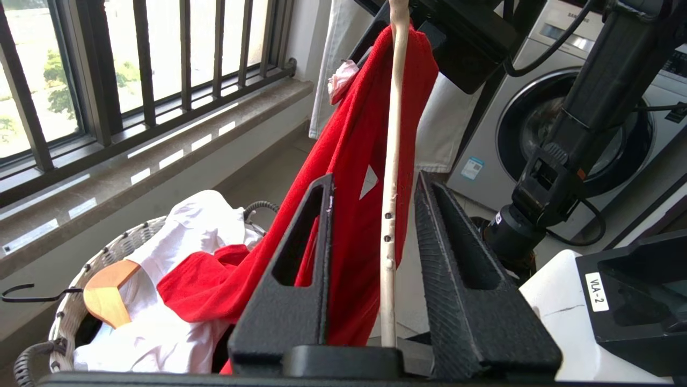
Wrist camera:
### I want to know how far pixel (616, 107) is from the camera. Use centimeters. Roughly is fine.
The depth is 43 cm.

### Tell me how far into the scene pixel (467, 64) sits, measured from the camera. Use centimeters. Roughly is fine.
Depth: 27 cm.

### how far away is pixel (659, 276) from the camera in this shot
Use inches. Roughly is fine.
11 in, roughly.

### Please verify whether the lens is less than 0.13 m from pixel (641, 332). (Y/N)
N

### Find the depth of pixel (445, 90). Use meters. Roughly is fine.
Its depth is about 0.84 m.

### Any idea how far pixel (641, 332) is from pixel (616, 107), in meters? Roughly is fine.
0.32 m or so.

